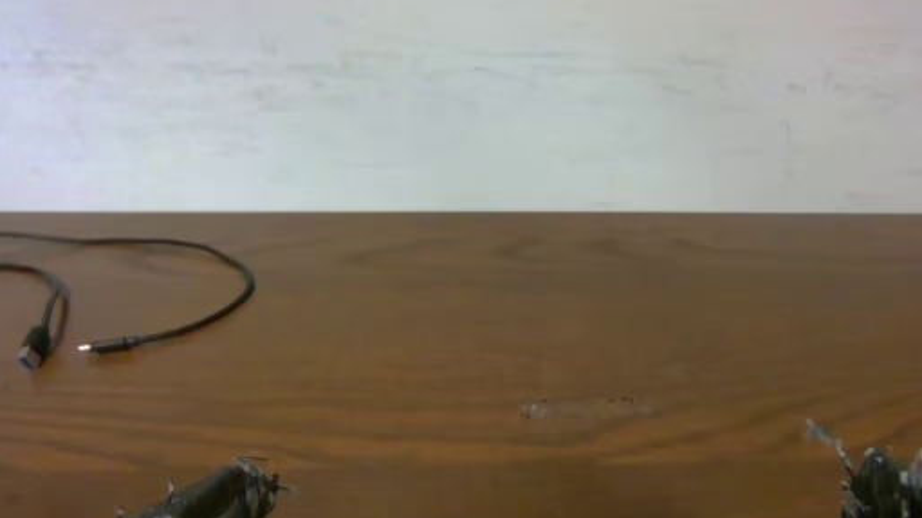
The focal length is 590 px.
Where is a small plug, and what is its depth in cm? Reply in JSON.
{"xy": [35, 347], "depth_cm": 38.2}
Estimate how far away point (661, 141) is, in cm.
57.5
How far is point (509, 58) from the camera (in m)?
0.530
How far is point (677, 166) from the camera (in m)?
0.588
